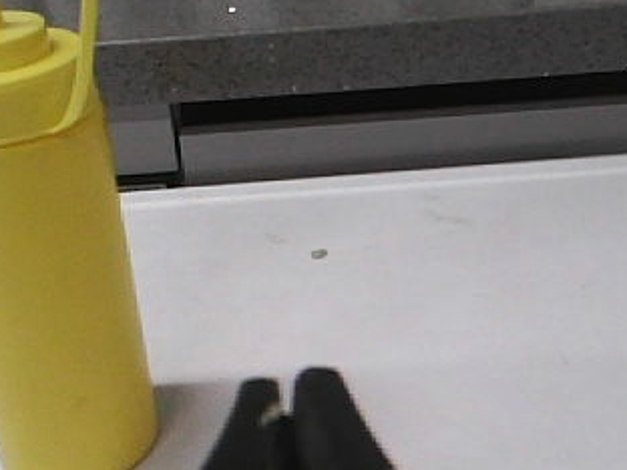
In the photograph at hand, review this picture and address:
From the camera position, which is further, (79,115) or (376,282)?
(376,282)

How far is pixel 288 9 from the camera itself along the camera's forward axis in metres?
0.585

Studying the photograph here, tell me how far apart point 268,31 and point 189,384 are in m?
0.216

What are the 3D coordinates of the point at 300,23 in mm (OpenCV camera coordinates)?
(-7, -121, 559)

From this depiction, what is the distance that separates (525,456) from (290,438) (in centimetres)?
30.3

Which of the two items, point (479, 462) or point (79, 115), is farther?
point (479, 462)

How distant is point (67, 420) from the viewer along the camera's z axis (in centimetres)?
36.3

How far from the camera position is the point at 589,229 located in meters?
0.522

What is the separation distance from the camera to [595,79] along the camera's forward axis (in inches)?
23.65

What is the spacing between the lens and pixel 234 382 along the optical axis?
432 millimetres

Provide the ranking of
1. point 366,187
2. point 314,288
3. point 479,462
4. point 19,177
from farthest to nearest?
point 366,187
point 314,288
point 479,462
point 19,177

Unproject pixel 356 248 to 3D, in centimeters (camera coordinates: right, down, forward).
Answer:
(2.3, 0.7, 52.4)

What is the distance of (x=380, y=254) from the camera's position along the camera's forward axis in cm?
51.6

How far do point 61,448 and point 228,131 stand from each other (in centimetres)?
27.0

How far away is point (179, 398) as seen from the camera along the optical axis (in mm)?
425

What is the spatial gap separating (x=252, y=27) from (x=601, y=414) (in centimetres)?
28.8

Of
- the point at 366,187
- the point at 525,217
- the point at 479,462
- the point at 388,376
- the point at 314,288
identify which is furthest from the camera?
the point at 366,187

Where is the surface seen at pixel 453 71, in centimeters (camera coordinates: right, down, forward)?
(7.9, -9.3, 56.1)

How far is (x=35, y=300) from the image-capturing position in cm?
33.5

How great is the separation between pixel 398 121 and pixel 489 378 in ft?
0.701

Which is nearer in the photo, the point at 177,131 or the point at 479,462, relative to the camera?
the point at 479,462

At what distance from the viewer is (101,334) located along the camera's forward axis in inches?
13.96

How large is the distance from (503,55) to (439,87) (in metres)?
0.055
